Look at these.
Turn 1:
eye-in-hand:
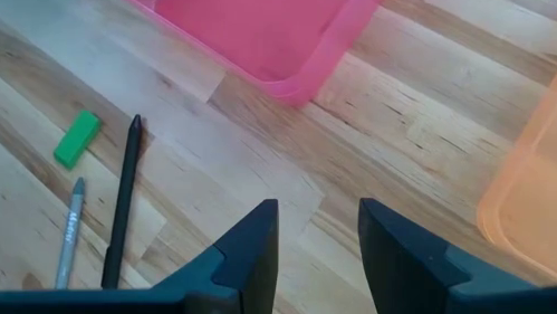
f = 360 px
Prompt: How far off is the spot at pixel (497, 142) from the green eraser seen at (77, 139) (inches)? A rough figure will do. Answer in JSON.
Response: {"value_in": 12}

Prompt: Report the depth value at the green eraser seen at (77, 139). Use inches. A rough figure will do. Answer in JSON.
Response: {"value_in": 12}

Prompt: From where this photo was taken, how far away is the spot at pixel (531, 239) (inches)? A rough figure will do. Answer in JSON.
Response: {"value_in": 9}

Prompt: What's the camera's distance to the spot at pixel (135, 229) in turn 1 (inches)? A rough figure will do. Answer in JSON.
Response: {"value_in": 11}

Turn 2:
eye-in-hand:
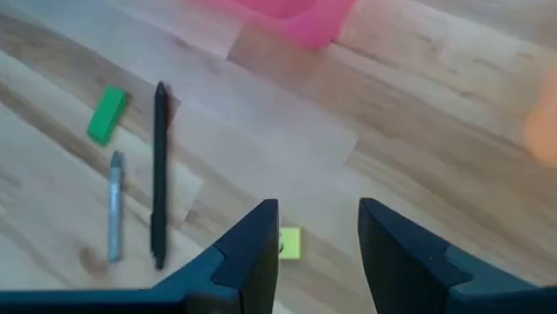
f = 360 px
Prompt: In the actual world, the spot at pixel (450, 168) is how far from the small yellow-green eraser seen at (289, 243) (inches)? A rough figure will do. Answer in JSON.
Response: {"value_in": 5}

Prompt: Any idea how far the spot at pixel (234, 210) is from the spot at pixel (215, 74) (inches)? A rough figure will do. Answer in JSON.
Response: {"value_in": 4}

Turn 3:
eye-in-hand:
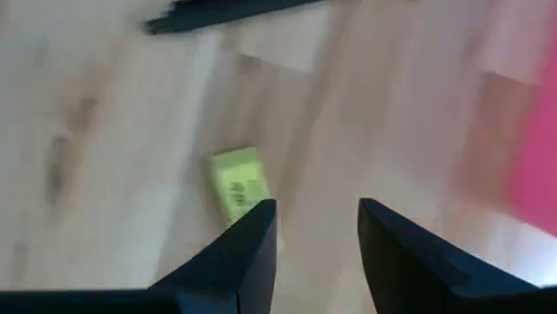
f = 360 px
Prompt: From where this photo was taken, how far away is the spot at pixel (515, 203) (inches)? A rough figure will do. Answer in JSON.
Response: {"value_in": 8}

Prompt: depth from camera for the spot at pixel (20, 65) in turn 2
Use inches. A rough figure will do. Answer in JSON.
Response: {"value_in": 14}

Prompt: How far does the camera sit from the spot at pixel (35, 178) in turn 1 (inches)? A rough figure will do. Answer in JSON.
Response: {"value_in": 12}

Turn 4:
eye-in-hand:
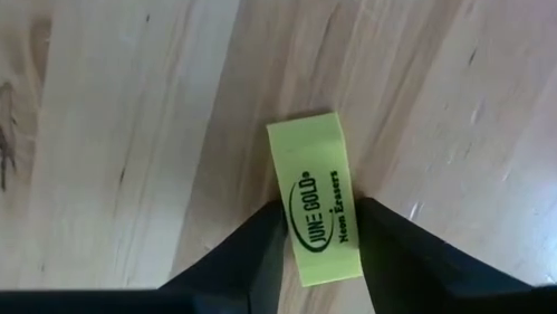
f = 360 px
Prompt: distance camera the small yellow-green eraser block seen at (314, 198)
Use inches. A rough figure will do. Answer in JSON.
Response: {"value_in": 3}

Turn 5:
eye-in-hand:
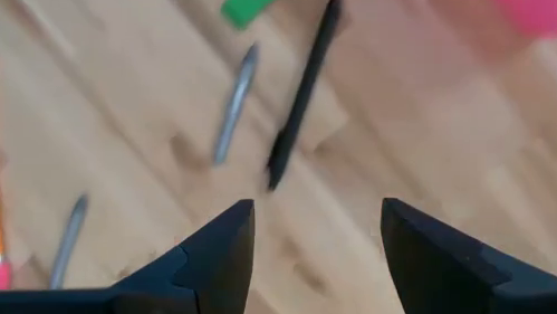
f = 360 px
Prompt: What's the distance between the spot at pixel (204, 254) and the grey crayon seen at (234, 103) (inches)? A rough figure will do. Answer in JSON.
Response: {"value_in": 8}

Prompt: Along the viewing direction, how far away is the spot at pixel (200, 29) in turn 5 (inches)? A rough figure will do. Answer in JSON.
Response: {"value_in": 10}

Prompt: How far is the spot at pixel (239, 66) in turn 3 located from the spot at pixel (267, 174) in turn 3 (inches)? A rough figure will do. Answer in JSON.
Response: {"value_in": 2}

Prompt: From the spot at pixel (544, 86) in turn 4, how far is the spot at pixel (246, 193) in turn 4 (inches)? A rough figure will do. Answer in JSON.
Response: {"value_in": 3}

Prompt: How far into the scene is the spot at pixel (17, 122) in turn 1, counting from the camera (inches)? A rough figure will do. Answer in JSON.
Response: {"value_in": 13}

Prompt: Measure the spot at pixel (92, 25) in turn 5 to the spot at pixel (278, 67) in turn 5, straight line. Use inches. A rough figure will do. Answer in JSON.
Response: {"value_in": 6}

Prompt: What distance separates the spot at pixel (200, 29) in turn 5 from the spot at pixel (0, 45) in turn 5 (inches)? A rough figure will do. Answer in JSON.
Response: {"value_in": 6}

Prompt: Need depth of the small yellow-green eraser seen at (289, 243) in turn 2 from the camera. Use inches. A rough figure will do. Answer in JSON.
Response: {"value_in": 10}

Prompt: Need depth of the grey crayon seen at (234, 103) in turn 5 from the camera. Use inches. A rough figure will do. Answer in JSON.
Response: {"value_in": 10}

